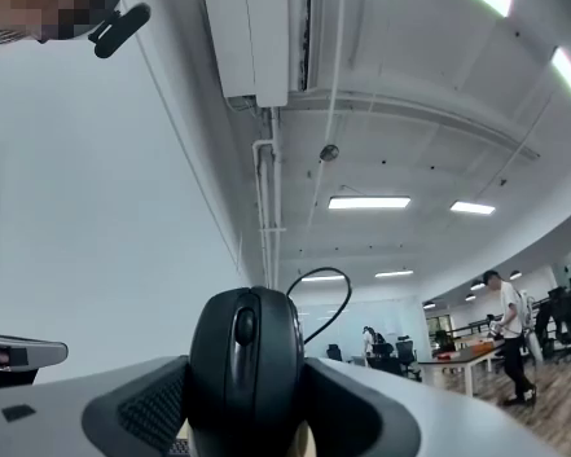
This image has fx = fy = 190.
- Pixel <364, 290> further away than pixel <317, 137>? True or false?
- True.
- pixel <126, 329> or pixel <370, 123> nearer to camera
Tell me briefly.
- Pixel <126, 329> is closer.
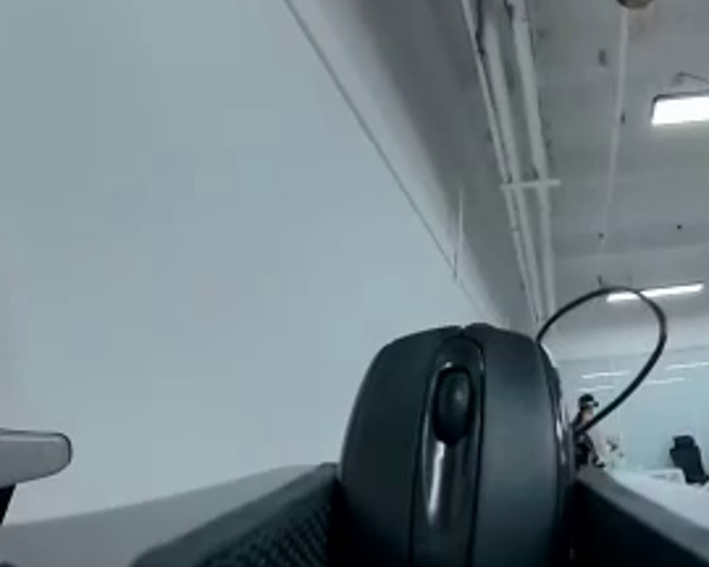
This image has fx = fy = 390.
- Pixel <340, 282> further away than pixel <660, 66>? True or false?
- False.
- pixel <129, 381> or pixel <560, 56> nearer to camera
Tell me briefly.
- Pixel <129, 381> is closer.
